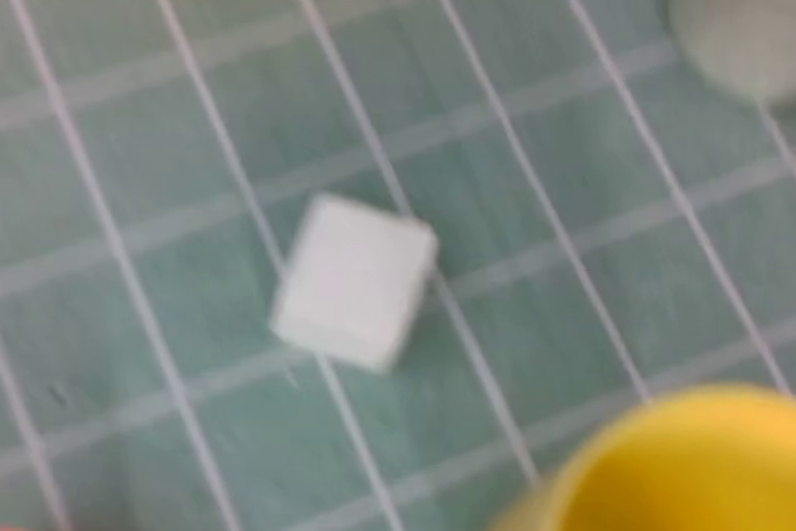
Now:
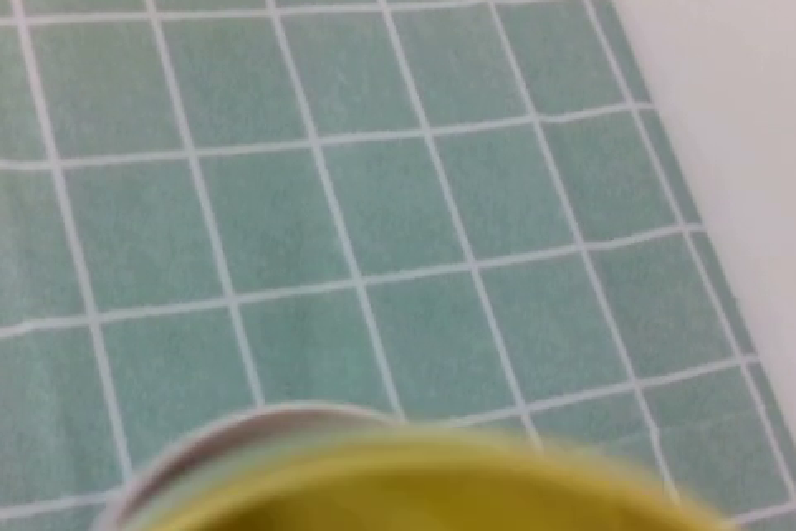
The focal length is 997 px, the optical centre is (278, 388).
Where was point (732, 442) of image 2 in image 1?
out of view
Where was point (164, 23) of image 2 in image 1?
out of view
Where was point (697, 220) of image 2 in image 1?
out of view
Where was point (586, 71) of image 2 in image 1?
out of view
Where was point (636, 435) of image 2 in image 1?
out of view
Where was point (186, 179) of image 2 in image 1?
out of view
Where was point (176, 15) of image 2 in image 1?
out of view
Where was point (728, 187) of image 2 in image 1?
out of view
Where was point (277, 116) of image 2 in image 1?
out of view
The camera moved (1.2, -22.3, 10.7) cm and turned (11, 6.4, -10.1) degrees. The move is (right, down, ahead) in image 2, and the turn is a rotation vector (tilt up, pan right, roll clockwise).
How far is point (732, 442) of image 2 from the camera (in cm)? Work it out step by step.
Same point in image 1: out of view, so can't triangulate
Depth by eye ≈ 32.4 cm
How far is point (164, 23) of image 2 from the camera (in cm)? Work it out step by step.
Same point in image 1: out of view, so can't triangulate
Depth by eye ≈ 32.5 cm
